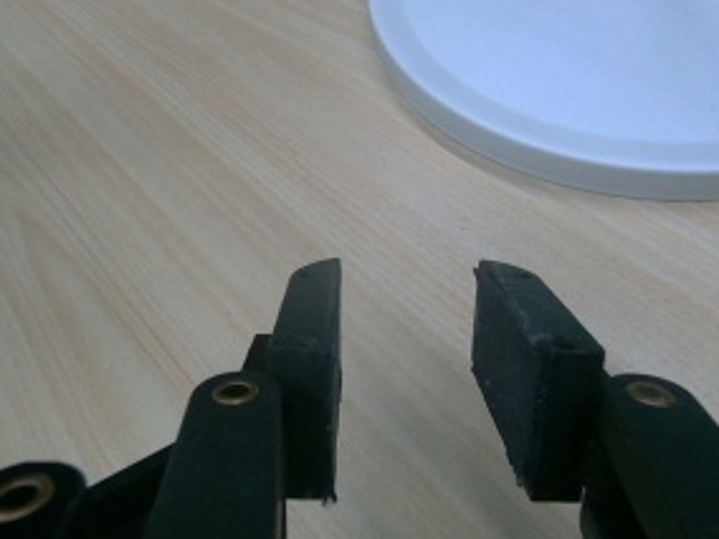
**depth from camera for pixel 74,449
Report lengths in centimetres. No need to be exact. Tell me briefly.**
Its depth is about 15 cm.

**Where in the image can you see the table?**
79,196

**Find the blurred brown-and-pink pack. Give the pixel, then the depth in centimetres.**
I can't spot any blurred brown-and-pink pack.

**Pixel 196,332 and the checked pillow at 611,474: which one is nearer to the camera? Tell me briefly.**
This image doesn't seem to have a checked pillow in it.

